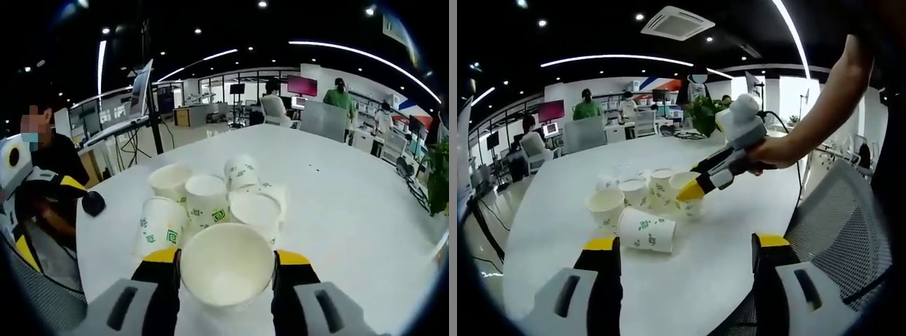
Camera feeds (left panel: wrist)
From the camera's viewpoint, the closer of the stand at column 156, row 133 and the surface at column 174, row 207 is the surface at column 174, row 207.
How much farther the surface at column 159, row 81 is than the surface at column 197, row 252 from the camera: 187 in.
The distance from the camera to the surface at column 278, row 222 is 6 in.
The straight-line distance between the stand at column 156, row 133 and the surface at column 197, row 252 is 28 in.
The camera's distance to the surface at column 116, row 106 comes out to 161 in.
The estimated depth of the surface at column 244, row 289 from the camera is 3 in.
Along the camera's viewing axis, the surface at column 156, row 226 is 6 in out.
